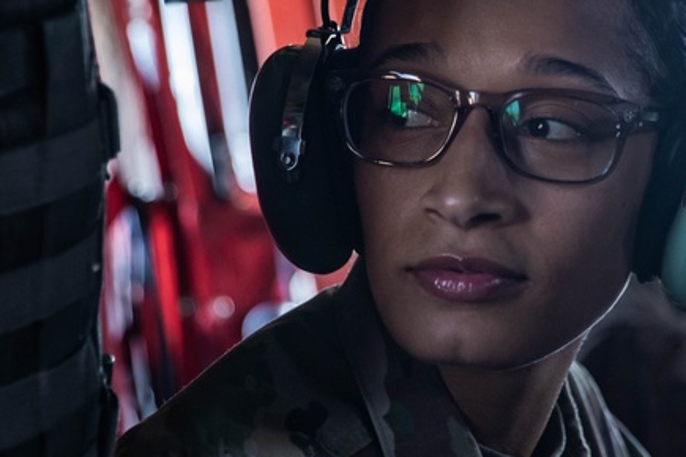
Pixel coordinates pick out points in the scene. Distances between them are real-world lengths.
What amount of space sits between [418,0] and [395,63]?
0.18ft

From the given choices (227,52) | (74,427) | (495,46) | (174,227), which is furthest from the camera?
(227,52)

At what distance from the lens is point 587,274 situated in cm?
105

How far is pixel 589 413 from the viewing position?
1.30 metres

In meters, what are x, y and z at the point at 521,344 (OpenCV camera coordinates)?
(0.14, 0.09, 1.01)

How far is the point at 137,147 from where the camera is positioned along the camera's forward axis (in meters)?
2.35

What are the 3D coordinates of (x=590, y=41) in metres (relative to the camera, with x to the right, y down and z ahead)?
(0.19, -0.15, 1.04)

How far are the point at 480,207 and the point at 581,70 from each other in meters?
0.14

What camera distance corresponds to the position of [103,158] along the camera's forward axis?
0.81 m

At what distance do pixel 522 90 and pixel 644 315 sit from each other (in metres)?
0.78

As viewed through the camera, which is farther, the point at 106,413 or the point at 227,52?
the point at 227,52

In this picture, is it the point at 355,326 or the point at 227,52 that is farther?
the point at 227,52

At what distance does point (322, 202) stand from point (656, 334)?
0.79 meters

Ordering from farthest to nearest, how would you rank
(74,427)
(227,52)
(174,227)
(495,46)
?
(227,52) > (174,227) > (495,46) > (74,427)

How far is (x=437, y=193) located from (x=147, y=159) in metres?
1.39

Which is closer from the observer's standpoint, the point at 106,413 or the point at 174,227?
the point at 106,413

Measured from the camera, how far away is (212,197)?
7.67ft

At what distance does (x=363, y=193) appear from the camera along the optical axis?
1.06 meters

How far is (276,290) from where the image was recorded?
243cm

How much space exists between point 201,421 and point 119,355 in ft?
4.08

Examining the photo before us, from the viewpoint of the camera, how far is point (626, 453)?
1.35 metres

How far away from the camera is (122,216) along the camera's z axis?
7.25ft

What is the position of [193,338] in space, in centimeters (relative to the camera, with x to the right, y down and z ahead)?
(-25, 19, 223)
